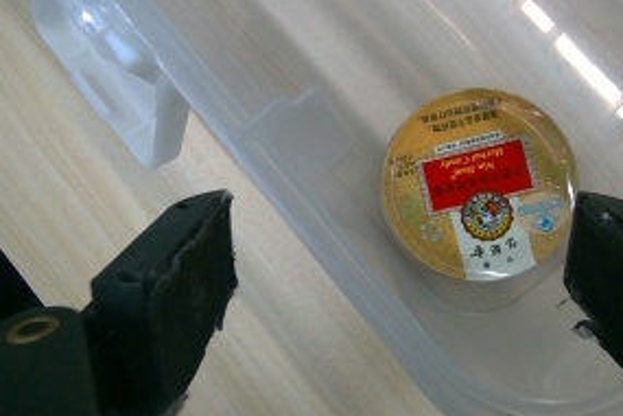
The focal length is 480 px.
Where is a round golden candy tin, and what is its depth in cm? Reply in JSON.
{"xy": [479, 185], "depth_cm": 16.8}
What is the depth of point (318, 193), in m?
0.200
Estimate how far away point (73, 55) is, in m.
0.156
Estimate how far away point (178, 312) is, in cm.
7.3
